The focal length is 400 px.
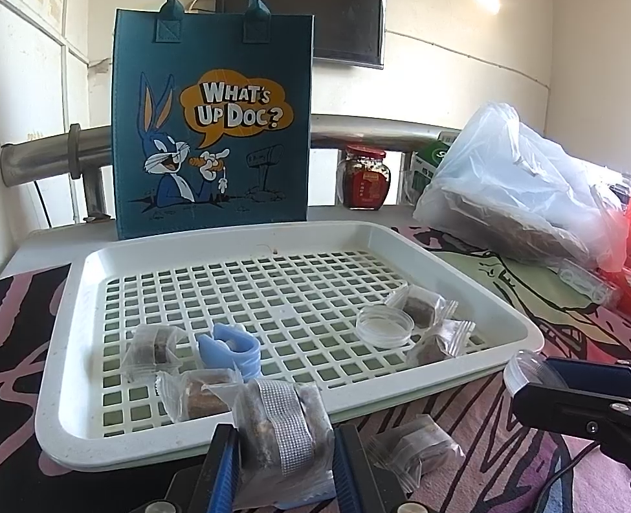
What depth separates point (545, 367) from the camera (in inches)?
6.55

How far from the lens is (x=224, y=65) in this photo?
450mm

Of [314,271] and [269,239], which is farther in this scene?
[269,239]

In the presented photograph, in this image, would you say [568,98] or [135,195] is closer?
[135,195]

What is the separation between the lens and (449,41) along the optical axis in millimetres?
1790

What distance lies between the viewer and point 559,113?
2.107 metres

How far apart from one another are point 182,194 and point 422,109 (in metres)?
1.690

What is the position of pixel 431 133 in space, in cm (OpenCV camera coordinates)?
(21.2, -23.2, 69.0)

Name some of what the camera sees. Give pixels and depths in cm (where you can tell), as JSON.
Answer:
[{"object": "clear lid", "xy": [385, 327]}, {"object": "blue clip", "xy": [230, 346], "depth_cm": 21.7}, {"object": "wrapped brown snack packet", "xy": [280, 440], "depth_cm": 9.7}, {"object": "white slotted tray", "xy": [99, 444], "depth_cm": 12.9}]

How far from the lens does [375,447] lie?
183 mm

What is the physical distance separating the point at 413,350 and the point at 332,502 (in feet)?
0.367

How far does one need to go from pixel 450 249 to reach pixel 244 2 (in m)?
1.334

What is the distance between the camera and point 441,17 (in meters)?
1.723

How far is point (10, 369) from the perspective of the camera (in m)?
0.206

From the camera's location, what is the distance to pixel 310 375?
22.0 cm

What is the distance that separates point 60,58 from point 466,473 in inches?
43.39

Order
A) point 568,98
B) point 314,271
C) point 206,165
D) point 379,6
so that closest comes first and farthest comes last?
point 314,271 → point 206,165 → point 379,6 → point 568,98

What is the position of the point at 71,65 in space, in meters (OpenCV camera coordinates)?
(-0.661, -0.585, 0.887)
